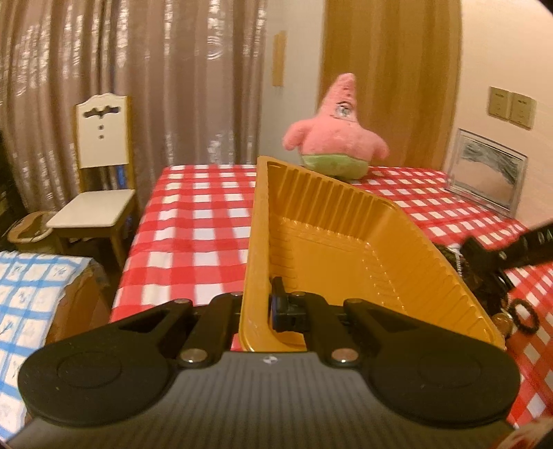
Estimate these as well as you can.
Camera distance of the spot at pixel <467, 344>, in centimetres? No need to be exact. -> It's 5 centimetres away.
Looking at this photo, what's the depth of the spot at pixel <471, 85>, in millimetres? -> It's roughly 539 millimetres from the lens.
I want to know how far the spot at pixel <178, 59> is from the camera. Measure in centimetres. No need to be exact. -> I'd say 109 centimetres.
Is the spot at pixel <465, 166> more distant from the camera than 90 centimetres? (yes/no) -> no
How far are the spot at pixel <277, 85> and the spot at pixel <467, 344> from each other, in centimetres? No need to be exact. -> Around 100 centimetres.
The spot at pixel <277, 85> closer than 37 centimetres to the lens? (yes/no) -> no
